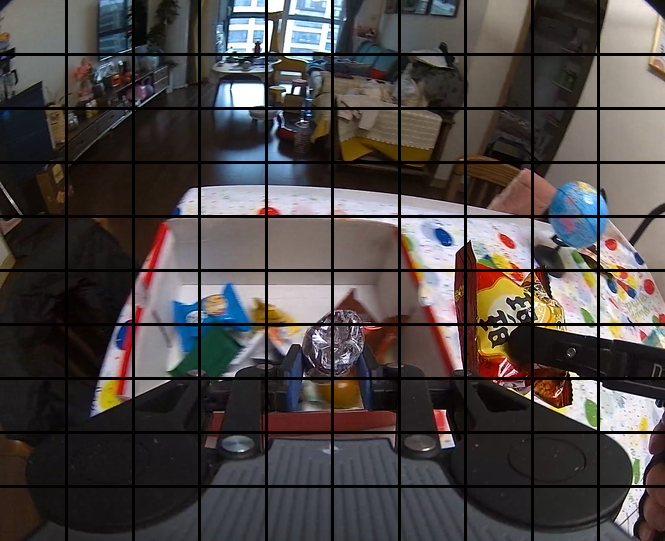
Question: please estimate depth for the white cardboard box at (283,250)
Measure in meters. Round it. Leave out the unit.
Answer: 0.4

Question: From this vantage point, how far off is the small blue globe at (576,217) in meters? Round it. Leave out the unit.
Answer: 0.4

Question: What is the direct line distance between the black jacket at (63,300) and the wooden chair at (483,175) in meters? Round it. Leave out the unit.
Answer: 1.1

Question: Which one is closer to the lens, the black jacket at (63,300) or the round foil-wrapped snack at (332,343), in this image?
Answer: round foil-wrapped snack

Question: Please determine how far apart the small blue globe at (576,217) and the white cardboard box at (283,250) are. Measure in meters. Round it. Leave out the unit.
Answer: 0.5

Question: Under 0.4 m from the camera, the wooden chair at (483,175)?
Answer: no

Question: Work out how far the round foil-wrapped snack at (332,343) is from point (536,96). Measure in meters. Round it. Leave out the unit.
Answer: 4.5

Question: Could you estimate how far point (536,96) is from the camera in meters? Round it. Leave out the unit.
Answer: 2.9

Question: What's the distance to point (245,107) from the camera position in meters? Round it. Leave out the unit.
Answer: 3.0

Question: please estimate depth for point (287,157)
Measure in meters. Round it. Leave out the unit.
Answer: 2.2

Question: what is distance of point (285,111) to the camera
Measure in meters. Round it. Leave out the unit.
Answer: 2.7

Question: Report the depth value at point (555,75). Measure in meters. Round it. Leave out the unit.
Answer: 2.4

